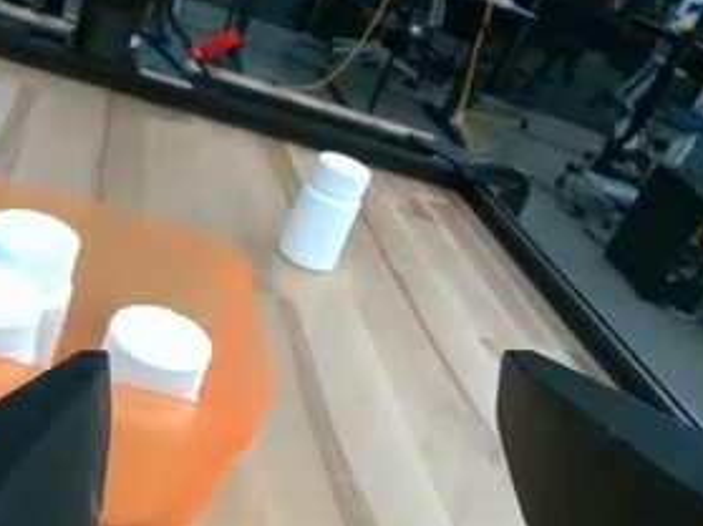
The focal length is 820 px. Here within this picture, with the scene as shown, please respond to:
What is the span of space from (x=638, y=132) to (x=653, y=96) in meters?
0.197

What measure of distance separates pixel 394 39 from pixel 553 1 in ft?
2.633

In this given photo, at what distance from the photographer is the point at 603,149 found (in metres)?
4.193

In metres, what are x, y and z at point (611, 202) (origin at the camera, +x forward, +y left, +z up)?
(4.009, -1.188, 0.283)

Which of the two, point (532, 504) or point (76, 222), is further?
point (76, 222)

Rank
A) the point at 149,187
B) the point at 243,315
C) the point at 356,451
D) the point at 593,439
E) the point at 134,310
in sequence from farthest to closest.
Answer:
the point at 149,187 → the point at 356,451 → the point at 243,315 → the point at 134,310 → the point at 593,439

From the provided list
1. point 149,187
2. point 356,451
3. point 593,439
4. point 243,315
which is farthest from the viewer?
point 149,187

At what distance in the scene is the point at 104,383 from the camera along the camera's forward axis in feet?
0.315

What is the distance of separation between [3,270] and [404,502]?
20.3 cm

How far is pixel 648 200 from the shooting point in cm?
357.2

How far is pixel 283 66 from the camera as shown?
4.066 meters

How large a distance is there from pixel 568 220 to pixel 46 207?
3.779 m

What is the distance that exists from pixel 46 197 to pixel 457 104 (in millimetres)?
4176

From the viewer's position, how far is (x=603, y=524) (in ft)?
0.283

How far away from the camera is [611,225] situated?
12.940 ft

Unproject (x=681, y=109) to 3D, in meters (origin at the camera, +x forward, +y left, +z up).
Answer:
(3.894, -1.461, 0.691)

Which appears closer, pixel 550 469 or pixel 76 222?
pixel 550 469

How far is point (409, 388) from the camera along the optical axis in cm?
45.6

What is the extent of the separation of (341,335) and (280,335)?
1.69 inches

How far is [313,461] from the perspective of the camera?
14.40 inches

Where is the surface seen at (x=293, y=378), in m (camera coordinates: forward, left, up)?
(0.417, 0.031, -0.058)

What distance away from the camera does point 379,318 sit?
0.517m
